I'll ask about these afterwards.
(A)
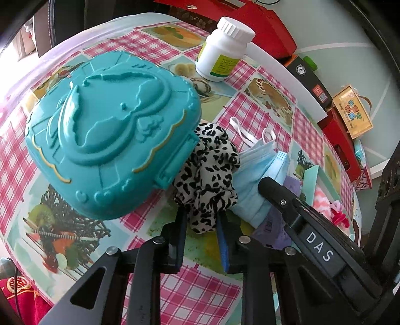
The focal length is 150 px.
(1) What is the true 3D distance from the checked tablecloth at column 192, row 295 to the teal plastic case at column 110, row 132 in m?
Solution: 0.144
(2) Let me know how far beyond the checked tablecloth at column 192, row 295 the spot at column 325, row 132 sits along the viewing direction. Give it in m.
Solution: 0.272
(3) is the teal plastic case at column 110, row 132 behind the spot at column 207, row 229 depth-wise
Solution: no
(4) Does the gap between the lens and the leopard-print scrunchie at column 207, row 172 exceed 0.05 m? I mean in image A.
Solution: yes
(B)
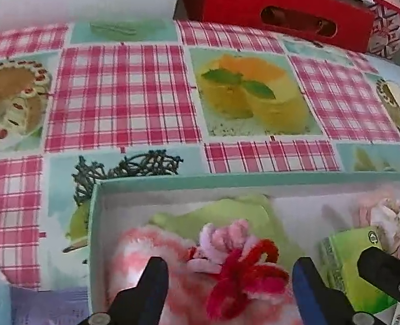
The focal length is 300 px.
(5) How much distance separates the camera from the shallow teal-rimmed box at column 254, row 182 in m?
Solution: 0.192
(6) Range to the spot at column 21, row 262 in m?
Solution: 0.154
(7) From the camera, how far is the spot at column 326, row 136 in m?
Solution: 0.261
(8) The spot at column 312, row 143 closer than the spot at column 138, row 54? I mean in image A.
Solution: no
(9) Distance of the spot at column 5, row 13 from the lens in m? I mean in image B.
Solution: 0.280
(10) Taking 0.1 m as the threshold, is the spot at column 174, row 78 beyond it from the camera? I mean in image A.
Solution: no
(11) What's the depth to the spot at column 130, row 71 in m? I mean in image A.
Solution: 0.054
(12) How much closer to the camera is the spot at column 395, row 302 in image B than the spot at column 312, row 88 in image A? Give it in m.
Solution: 0.147
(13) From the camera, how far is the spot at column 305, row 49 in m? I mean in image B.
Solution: 0.342
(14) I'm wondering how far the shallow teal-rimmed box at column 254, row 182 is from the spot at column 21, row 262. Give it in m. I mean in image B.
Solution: 0.162
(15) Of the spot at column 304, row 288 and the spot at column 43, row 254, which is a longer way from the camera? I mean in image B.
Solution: spot at column 43, row 254
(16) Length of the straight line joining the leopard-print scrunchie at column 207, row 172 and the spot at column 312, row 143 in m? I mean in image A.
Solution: 0.300
